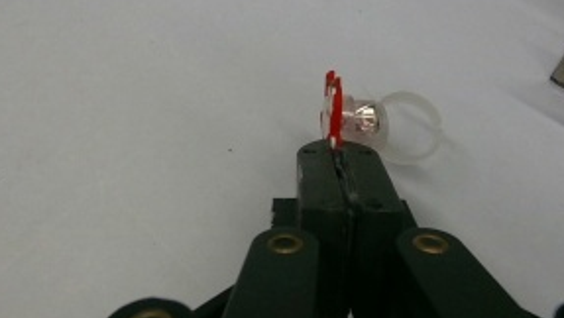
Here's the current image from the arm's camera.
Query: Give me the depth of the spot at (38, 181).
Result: 13.4 centimetres from the camera.
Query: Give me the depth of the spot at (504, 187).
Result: 12.5 centimetres from the camera.
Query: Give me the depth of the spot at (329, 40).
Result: 15.2 centimetres from the camera.
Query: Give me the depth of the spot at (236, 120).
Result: 13.9 centimetres from the camera.
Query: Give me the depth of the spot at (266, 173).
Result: 13.1 centimetres from the camera.
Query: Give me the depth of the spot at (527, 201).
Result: 12.2 centimetres from the camera.
